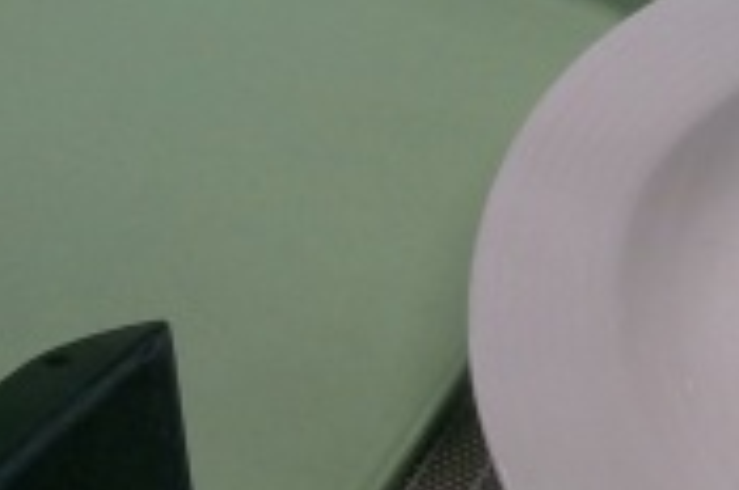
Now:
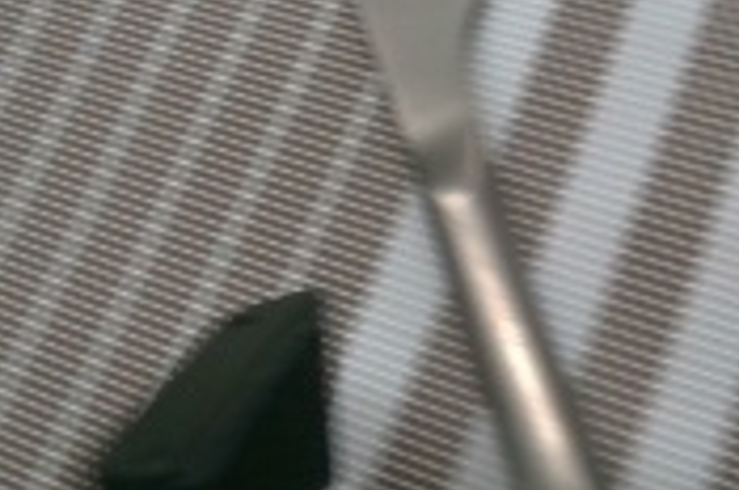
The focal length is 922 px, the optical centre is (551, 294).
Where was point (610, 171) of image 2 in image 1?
out of view
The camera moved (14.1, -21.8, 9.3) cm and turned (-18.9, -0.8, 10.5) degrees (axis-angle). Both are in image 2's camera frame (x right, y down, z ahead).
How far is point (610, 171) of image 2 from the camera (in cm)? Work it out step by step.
Match in image 1: out of view, so can't triangulate
Depth: about 13.6 cm
